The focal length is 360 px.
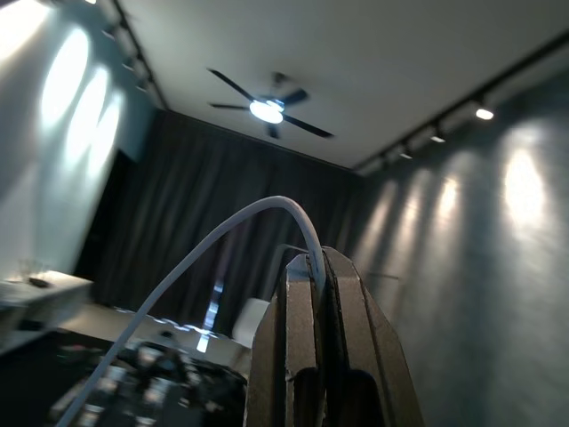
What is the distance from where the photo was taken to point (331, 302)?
7.8 centimetres

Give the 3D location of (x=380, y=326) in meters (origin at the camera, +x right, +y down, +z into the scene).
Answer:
(0.020, 0.025, 0.076)

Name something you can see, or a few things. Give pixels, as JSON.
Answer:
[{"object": "ceiling fan", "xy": [268, 107]}]

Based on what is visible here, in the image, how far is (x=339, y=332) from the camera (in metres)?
0.075

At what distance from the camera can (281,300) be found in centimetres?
7.2

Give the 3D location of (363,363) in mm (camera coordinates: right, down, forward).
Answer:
(15, 29, 68)

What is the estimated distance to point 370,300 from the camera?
0.082 m

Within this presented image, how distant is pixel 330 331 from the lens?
0.252 feet

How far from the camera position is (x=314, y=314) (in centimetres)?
7.4

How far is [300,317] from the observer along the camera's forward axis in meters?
0.072

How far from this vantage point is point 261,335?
68 millimetres
